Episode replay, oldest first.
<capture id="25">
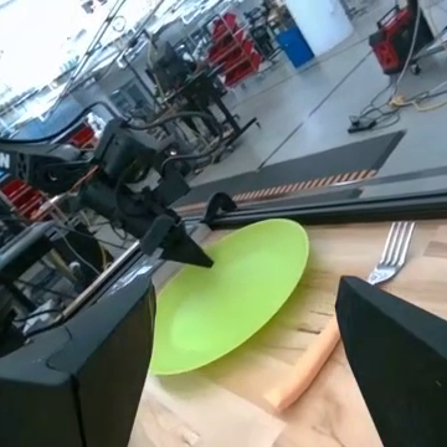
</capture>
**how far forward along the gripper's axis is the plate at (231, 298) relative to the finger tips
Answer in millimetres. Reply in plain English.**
That'd be 331 millimeters.

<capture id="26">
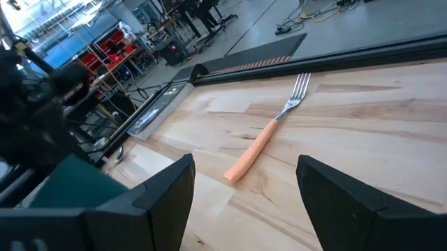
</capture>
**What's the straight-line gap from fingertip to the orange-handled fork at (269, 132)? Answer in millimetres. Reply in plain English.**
The fingertips are 213 millimeters from the orange-handled fork at (269, 132).

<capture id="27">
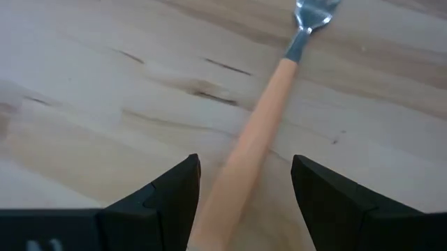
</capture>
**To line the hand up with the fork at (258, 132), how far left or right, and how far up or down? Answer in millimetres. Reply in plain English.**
That's 7 millimeters right and 9 millimeters up.

